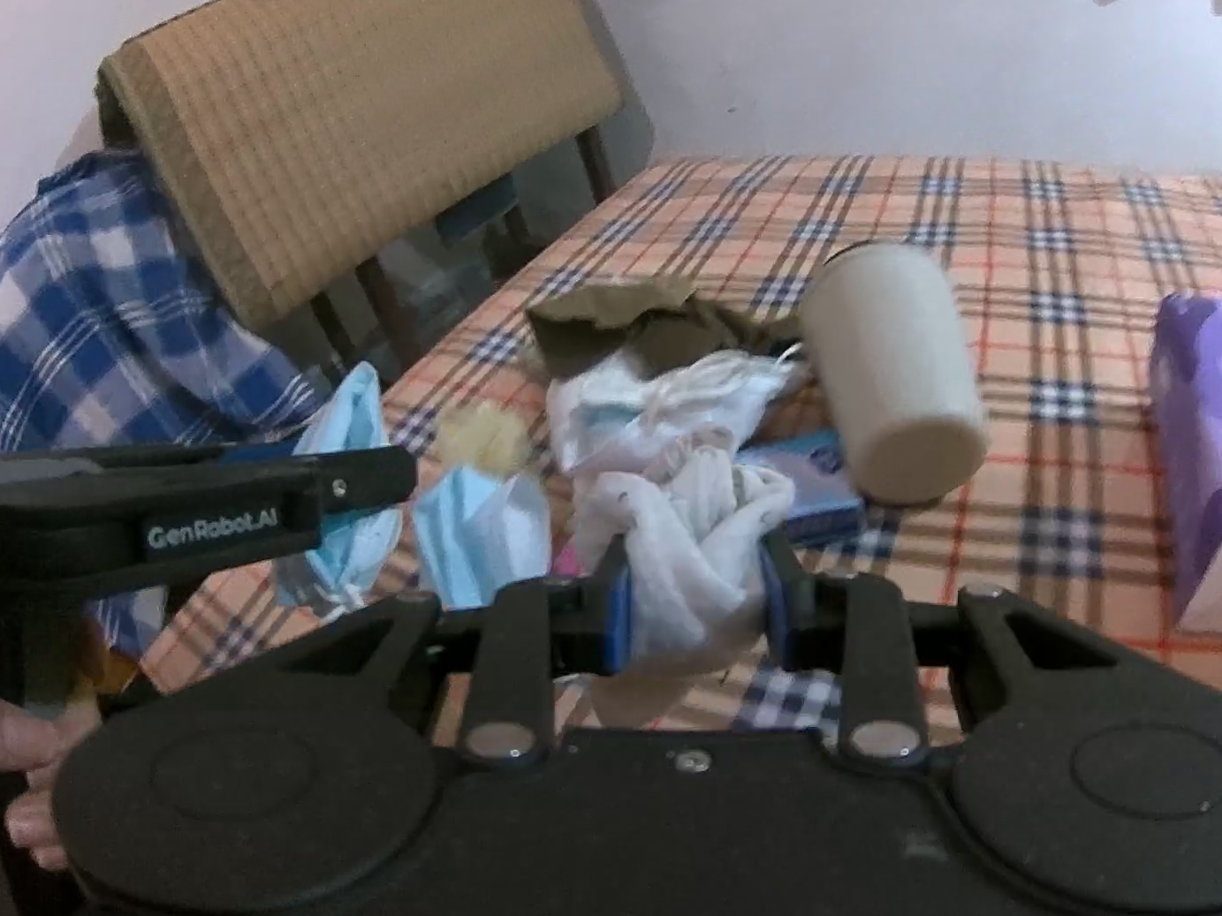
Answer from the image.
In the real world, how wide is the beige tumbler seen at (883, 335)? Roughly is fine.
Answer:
Something like 7 cm.
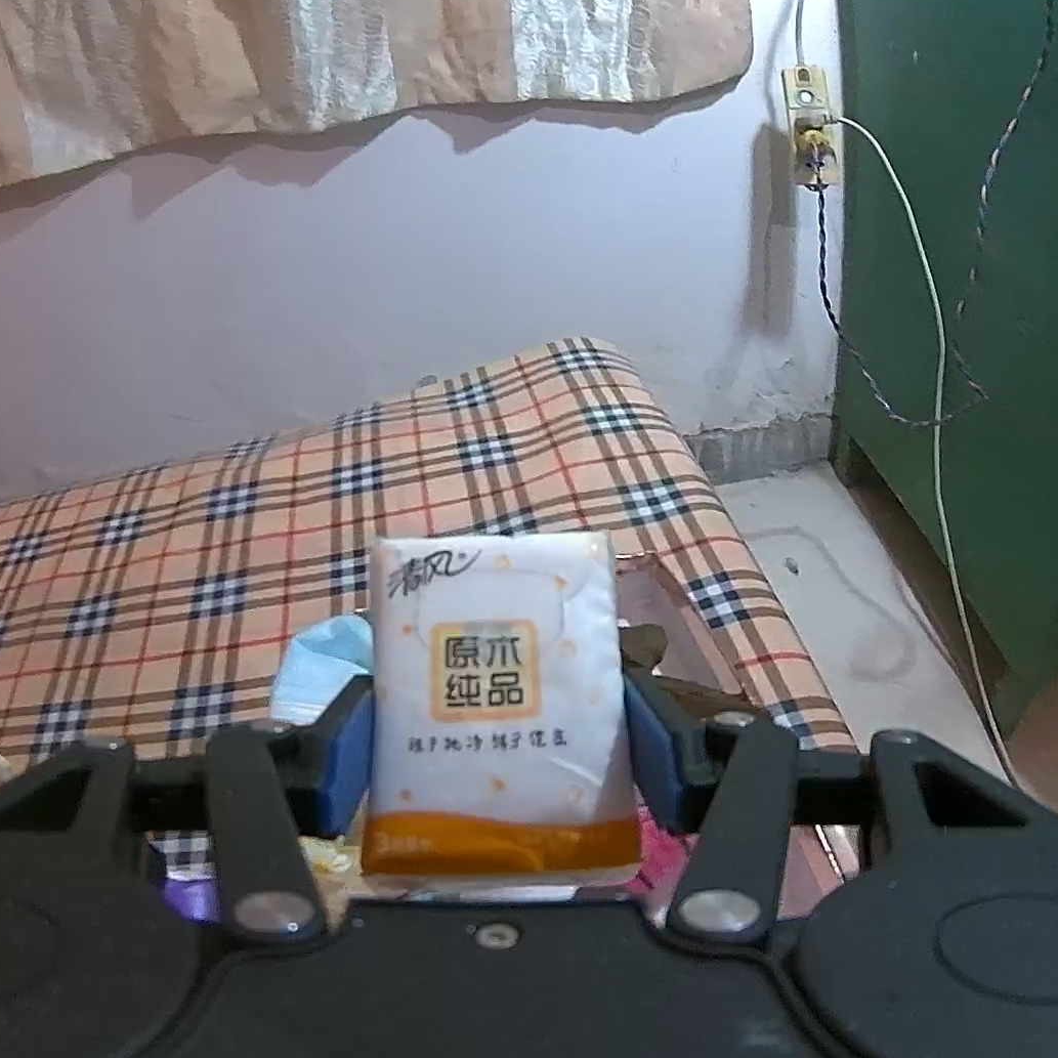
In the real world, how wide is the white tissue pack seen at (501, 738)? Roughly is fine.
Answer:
Something like 4 cm.
